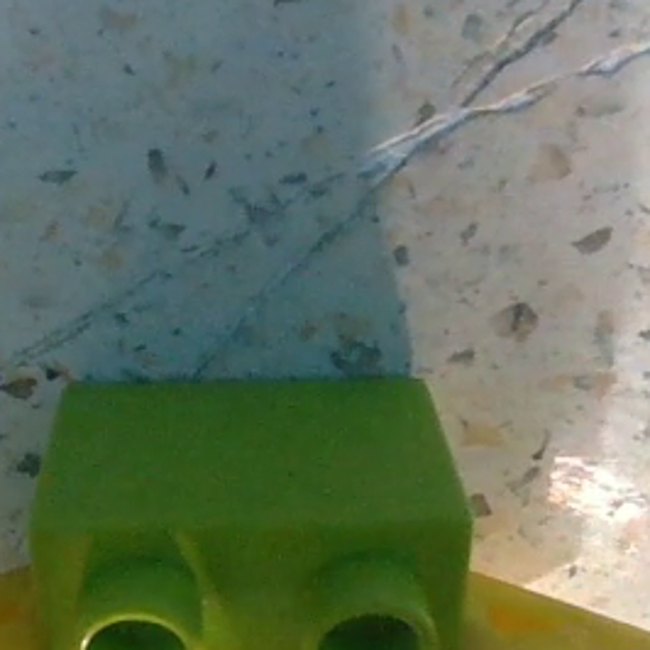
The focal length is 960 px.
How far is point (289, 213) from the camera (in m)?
0.077
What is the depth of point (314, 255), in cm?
7.8
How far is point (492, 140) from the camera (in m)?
0.075
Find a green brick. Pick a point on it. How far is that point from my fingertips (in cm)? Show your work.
Where the fingertips would meet: at (252, 619), depth ≈ 9.3 cm
Green brick: at (252, 546), depth ≈ 6.9 cm
Forward = object depth - fingertip depth = 6.9 - 9.3 = -2.4 cm
Right of the fingertips ≈ 0.0 cm
Down from the fingertips ≈ -1.4 cm
Total distance = √(forward² + right² + down²) = √((-2.4)² + 0.0² + (-1.4)²) = 2.8 cm
